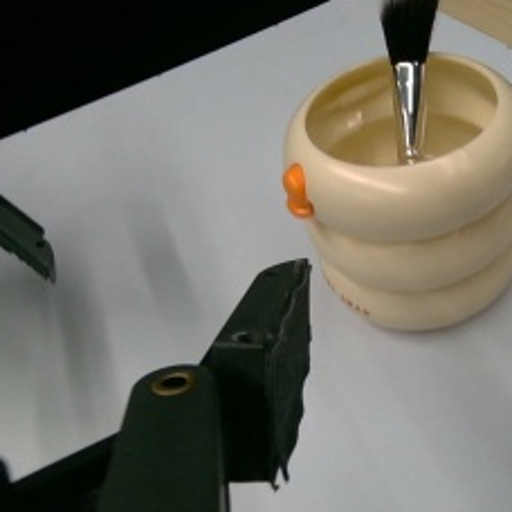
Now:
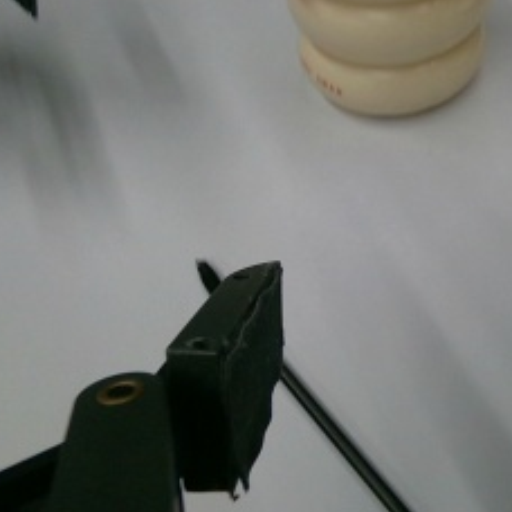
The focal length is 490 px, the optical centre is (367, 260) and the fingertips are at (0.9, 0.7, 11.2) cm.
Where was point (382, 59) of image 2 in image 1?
[411, 285]
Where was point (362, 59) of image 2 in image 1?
[390, 286]
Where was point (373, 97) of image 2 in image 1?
[404, 315]
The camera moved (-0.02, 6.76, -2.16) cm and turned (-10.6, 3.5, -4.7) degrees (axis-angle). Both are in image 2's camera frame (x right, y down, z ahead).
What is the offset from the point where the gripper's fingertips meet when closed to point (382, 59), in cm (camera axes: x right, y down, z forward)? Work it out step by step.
Same point in image 1: (411, 285)
Lens distortion: small
With the camera's turn undone = (411, 285) rotated by (10.6, -3.5, 4.7) degrees = (383, 196)
Parallax in y = 196 - 59 = 137 px
Pixels from centre = 196 - 260 = -64 px
Depth = (focal length * move down - pixels from centre * move ahead) / parallax = (490 * 6.76 - (-64) * (-2.16)) / 137 = (3312.4 - 138.24) / 137 = 3174.16 / 137 = 23.2 cm
Right of the camera = (x - centre x) * depth / focal length = (382 - 367) * 23.2 / 490 = 0.7 cm
Down from the camera = (y - centre y) * depth / focal length = (59 - 260) * 23.2 / 490 = -9.5 cm
Offset = (right, down, depth) - fingertips = (0.7, -9.5, 23.2) - (0.9, 0.7, 11.2) = (-0.2, -10.2, 12.0) cm
Would closing now pinch that exact spot? no
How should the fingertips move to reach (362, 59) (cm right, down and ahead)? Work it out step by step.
Same point in image 1: (390, 286)
Lens distortion: small
With the camera's turn undone = (390, 286) rotated by (10.6, -3.5, 4.7) degrees = (362, 196)
Parallax in y = 196 - 59 = 137 px
Pixels from centre = 196 - 260 = -64 px
Depth = (focal length * move down - pixels from centre * move ahead) / parallax = (490 * 6.76 - (-64) * (-2.16)) / 137 = (3312.4 - 138.24) / 137 = 3174.16 / 137 = 23.2 cm
Right of the camera = (x - centre x) * depth / focal length = (362 - 367) * 23.2 / 490 = -0.2 cm
Down from the camera = (y - centre y) * depth / focal length = (59 - 260) * 23.2 / 490 = -9.5 cm
Offset = (right, down, depth) - fingertips = (-0.2, -9.5, 23.2) - (0.9, 0.7, 11.2) = (-1.1, -10.2, 12.0) cm
Would closing now pinch that exact spot? no
